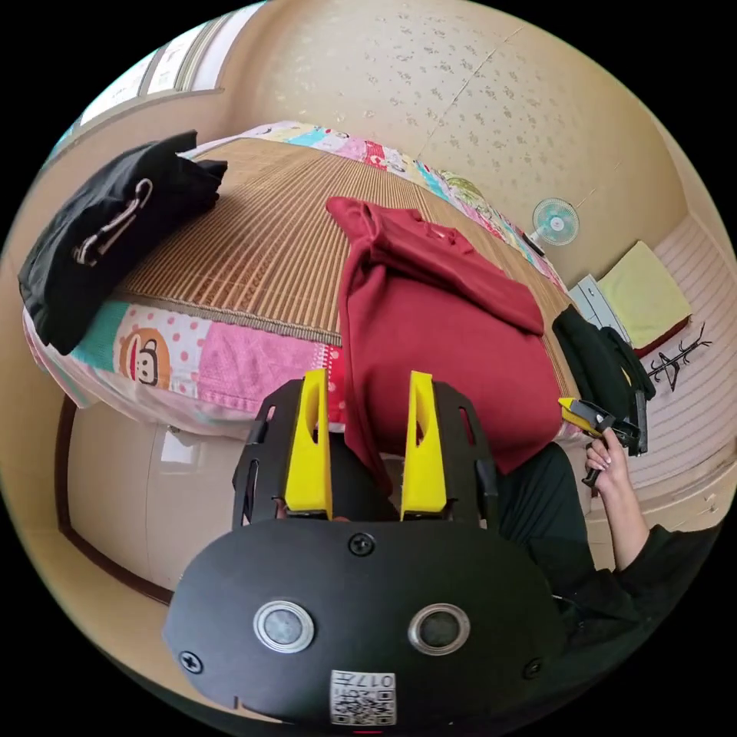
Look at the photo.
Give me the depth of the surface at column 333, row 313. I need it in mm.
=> about 223 millimeters
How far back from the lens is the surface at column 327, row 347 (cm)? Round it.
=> about 21 centimeters
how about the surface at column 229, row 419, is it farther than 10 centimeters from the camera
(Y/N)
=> Y
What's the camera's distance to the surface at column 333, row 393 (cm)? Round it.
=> about 20 centimeters
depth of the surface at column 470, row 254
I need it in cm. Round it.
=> about 46 centimeters
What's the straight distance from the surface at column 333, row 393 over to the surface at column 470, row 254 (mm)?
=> about 495 millimeters
